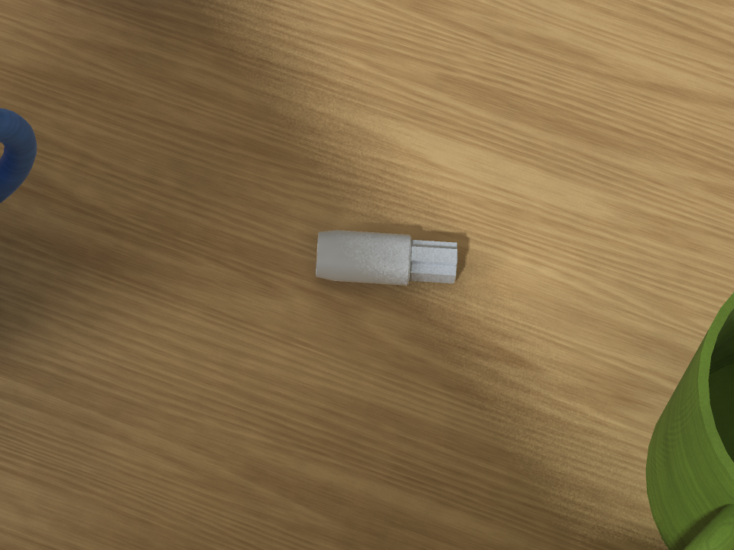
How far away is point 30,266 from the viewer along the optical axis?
70.1 cm

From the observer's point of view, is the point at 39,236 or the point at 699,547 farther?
the point at 39,236

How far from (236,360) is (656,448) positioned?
13.5 centimetres

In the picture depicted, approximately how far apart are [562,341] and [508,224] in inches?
1.75

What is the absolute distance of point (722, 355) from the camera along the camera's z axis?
0.682 m

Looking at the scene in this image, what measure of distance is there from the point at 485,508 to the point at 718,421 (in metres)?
0.080

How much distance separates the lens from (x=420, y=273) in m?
0.698

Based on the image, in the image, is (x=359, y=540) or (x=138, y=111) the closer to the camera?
(x=359, y=540)

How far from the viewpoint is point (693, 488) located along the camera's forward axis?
2.074 ft

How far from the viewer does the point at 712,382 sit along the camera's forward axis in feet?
2.281

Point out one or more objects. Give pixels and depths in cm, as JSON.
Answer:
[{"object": "plug", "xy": [384, 258], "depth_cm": 69.7}]

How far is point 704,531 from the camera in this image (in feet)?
1.987

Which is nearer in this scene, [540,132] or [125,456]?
[125,456]

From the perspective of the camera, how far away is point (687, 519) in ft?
2.127

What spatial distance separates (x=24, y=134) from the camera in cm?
65.3

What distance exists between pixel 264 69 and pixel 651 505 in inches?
7.69

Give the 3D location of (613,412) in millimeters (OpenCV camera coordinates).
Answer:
(79, 44, 693)

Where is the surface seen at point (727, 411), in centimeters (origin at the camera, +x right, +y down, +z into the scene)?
(11.4, 4.3, 69.2)
